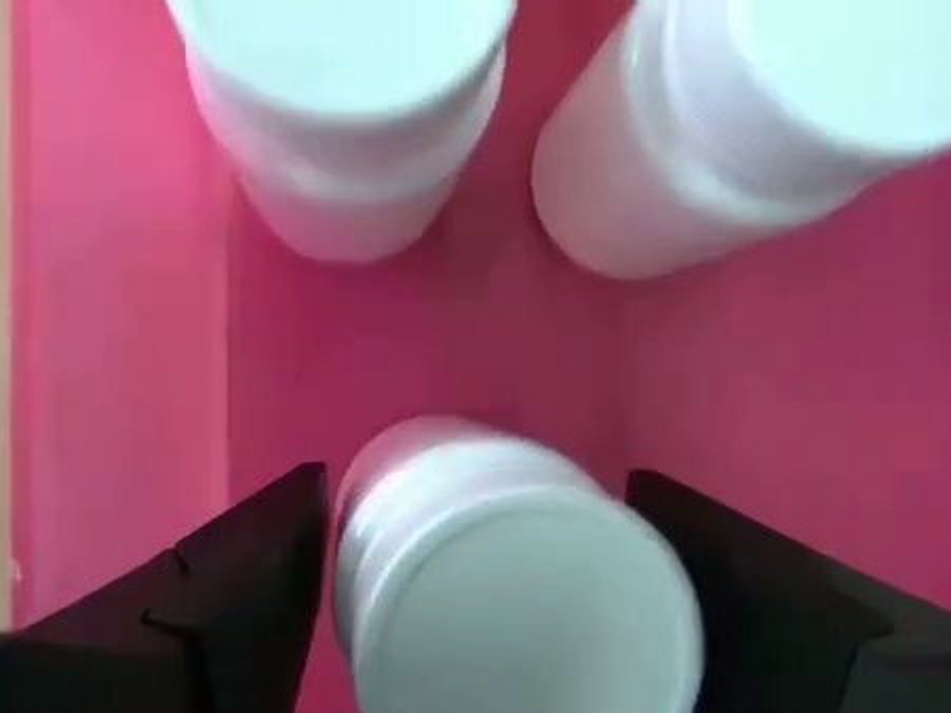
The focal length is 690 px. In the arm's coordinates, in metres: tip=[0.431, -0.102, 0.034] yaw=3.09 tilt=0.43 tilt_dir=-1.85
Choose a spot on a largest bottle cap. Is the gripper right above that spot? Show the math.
Largest bottle cap: pixel (827, 91)
Where the gripper would land: (489, 504)
Offset right in the picture ≈ 0.027 m
Offset up in the picture ≈ 0.046 m
Picture right, in the arm's axes = (cos(yaw), sin(yaw)) = (cos(3.09), sin(3.09)) = (-0.999, 0.052)
Picture up, in the arm's axes = (-sin(yaw), cos(yaw)) = (-0.052, -0.999)
Move = offset right × picture right + offset up × picture up = 0.027 × (-0.999, 0.052) + 0.046 × (-0.052, -0.999) = (-0.029, -0.045) m
Target = tip + move = (0.431, -0.102) + (-0.029, -0.045) = (0.402, -0.147) m
Length of the move = √((-0.029)² + (-0.045)²) = 0.054 m
Lined up (within 0.02 m)? 0.054 ≥ 0.02, so no
